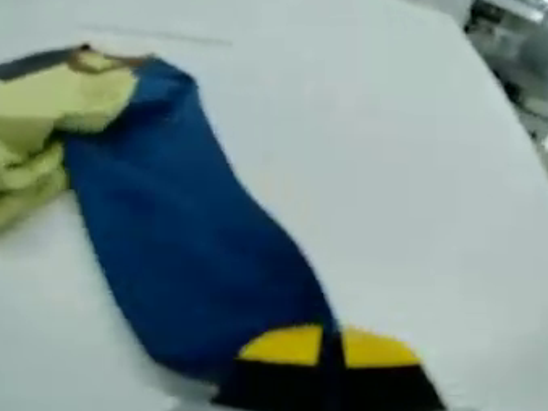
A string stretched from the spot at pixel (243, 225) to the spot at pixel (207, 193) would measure 4.2 cm.
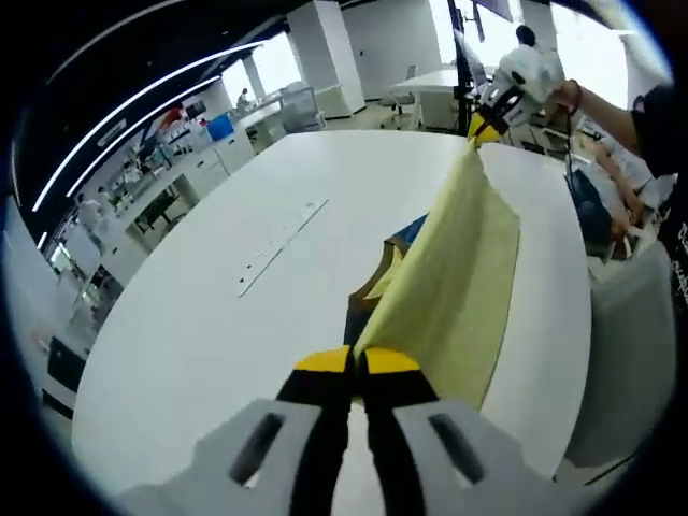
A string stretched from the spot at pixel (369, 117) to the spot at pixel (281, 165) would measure 338.6 cm.
